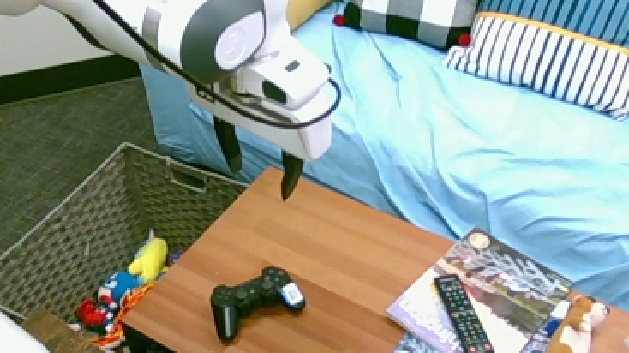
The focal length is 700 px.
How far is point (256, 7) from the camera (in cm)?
66.9
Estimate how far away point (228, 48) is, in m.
0.650
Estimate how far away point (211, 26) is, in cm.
63.7
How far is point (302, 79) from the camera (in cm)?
76.4
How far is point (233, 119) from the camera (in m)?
0.861
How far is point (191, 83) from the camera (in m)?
0.678
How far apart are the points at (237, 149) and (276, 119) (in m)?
0.131
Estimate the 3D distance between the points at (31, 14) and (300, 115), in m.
0.363
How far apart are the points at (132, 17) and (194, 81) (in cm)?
8.3
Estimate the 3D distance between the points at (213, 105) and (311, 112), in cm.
15.5
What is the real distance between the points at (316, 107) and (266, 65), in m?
0.072
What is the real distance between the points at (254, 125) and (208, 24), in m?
0.219
